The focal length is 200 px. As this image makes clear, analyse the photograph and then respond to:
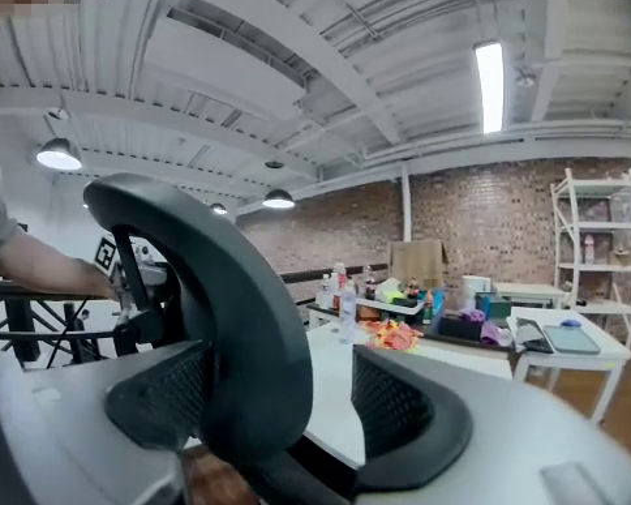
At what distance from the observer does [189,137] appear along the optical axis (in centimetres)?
209.7

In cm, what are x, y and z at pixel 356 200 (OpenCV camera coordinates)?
(77.3, -96.1, 361.1)

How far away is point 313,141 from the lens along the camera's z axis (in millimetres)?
3035

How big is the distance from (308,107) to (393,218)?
2.104m

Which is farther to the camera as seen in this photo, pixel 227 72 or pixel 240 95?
pixel 240 95

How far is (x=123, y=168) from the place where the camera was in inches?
100.13

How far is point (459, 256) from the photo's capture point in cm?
252.3

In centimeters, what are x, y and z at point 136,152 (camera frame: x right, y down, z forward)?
(-328.6, -192.6, 253.1)

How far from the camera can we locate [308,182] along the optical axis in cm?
454.4

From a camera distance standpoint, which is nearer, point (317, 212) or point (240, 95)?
point (240, 95)

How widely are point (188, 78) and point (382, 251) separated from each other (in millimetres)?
3436

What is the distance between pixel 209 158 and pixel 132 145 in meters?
1.488

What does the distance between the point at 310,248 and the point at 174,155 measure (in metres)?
3.433

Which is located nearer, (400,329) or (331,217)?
(400,329)

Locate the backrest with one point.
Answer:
[222,313]

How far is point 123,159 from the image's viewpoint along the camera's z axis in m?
2.512

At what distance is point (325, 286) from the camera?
129.5 cm

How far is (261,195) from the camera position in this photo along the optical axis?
5232 millimetres
